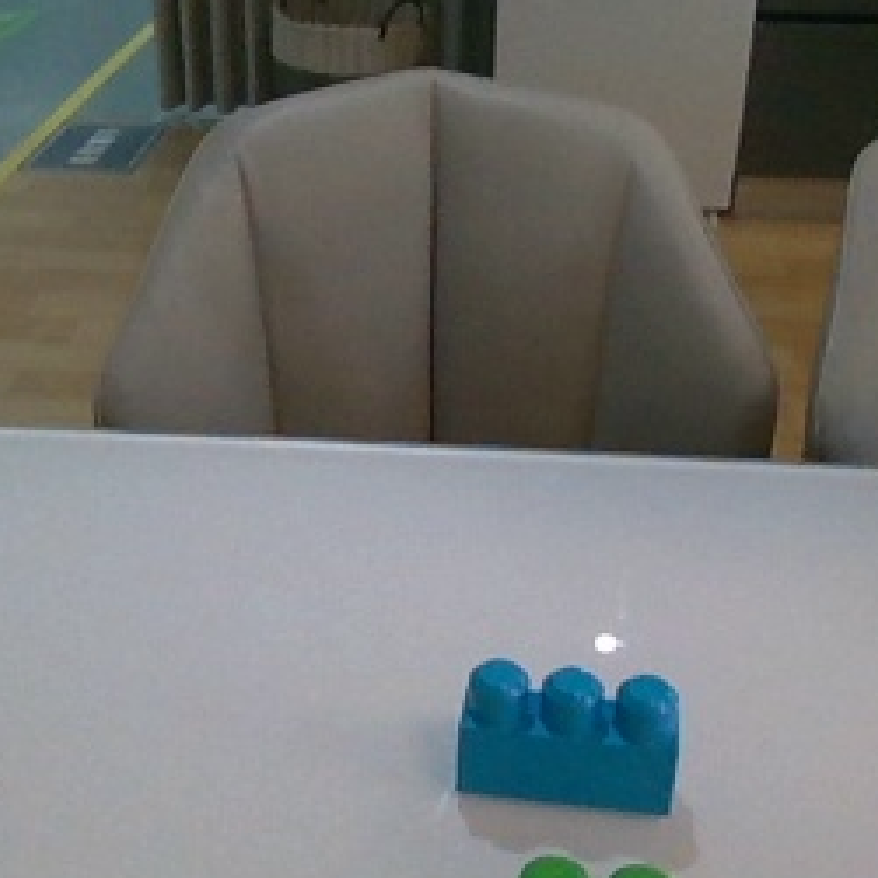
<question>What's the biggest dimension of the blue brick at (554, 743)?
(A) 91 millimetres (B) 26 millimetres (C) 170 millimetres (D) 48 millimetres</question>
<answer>A</answer>
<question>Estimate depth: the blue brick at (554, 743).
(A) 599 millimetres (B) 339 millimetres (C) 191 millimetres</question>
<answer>A</answer>
